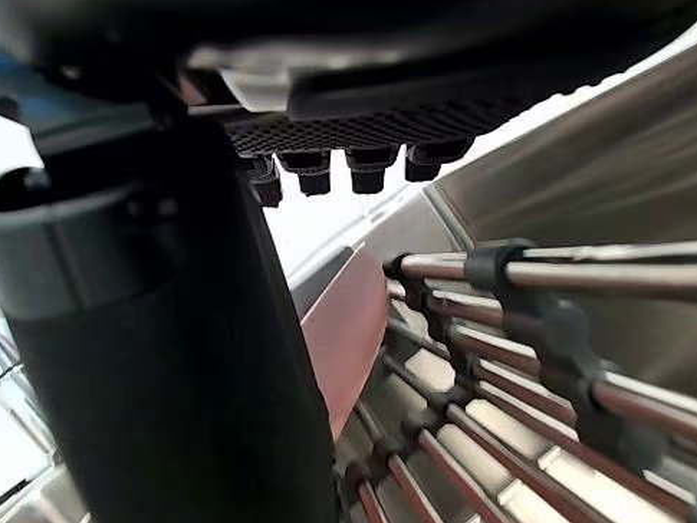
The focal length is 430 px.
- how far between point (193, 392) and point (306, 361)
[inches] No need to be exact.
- around 1 in
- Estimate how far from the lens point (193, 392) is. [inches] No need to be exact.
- around 2 in
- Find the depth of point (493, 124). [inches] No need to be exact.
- around 3 in
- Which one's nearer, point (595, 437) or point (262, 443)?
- point (262, 443)
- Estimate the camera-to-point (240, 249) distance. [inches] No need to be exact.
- around 2 in
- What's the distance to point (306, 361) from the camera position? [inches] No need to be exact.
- around 3 in
